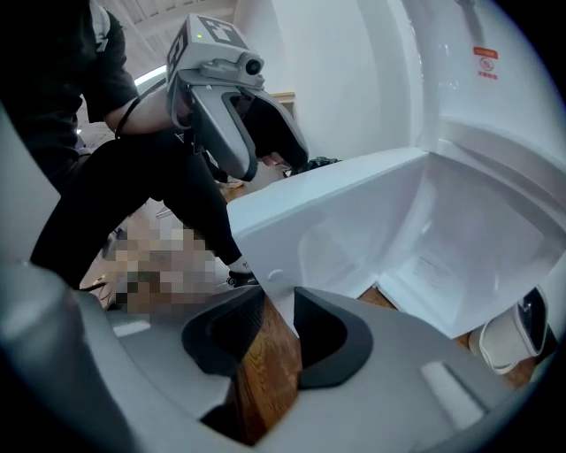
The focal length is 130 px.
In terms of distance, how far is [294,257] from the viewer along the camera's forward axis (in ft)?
0.295

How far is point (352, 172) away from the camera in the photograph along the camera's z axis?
9.8 centimetres

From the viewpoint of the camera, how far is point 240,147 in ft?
0.269

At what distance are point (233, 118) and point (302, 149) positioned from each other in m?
0.074

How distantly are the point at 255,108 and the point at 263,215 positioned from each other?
139 mm

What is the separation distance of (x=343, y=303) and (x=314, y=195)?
67 millimetres

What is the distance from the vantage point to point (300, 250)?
0.089m

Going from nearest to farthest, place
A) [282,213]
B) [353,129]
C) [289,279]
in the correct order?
[282,213], [289,279], [353,129]

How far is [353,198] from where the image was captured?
91mm

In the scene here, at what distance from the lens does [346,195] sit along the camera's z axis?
87 mm

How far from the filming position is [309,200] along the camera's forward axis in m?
0.079

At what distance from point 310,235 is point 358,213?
0.152ft

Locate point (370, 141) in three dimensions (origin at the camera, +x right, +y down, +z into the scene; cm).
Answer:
(28.3, -27.1, 35.0)

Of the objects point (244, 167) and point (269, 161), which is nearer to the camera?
point (244, 167)

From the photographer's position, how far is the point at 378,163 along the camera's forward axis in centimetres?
10.5

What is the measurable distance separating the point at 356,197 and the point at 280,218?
0.204ft

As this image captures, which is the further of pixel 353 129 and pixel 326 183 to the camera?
pixel 353 129

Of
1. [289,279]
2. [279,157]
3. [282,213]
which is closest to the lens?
[282,213]

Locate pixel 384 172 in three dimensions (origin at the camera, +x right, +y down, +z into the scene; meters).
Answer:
(0.088, -0.046, 0.096)

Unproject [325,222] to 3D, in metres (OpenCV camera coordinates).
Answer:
(0.029, -0.001, 0.089)

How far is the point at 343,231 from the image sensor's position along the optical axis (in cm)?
9.9

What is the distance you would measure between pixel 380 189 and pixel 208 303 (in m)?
0.150

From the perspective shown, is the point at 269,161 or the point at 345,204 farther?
the point at 269,161
